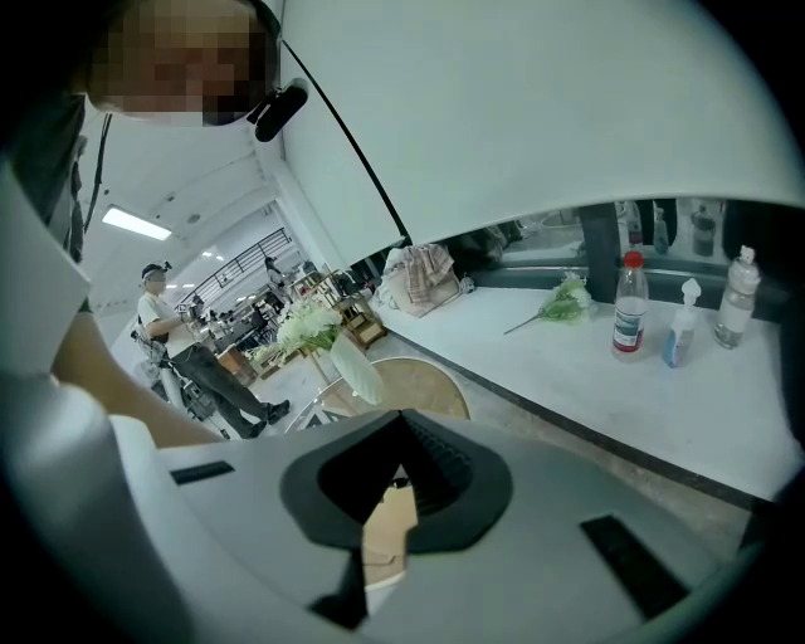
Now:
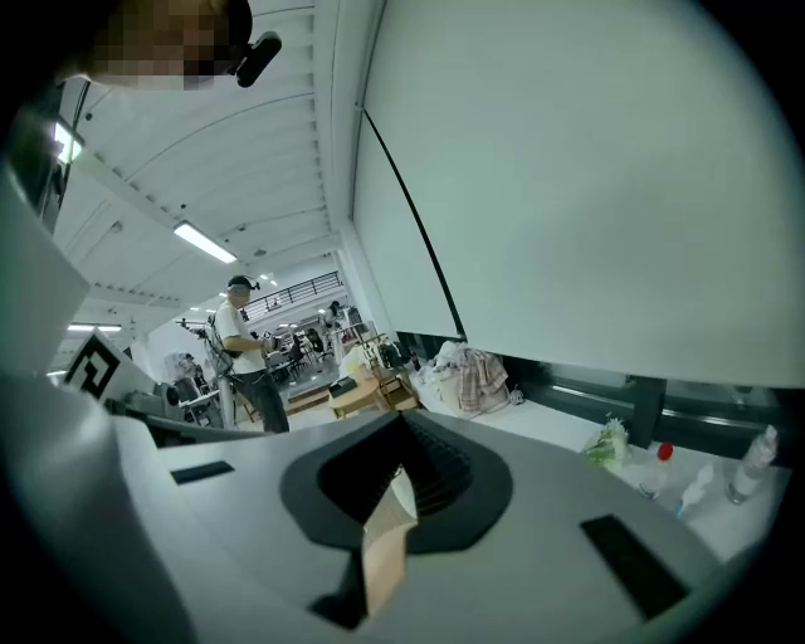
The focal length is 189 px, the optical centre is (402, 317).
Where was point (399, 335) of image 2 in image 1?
[352, 267]
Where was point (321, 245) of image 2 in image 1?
[258, 198]
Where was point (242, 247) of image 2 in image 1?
[174, 219]
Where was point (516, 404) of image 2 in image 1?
[468, 292]
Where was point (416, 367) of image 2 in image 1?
[373, 291]
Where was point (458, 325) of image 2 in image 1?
[400, 227]
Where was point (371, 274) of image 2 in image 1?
[314, 213]
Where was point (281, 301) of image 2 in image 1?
[230, 274]
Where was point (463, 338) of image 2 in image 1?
[407, 240]
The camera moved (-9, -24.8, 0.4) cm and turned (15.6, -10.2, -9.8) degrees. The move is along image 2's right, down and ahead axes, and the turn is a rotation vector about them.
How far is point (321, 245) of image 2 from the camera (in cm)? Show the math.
In image 1: (258, 198)
Lens distortion: too large to triangulate
Depth by eye ≈ 343.3 cm
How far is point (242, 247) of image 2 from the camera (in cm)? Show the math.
In image 1: (174, 219)
Lens distortion: too large to triangulate
Depth by eye ≈ 246.7 cm
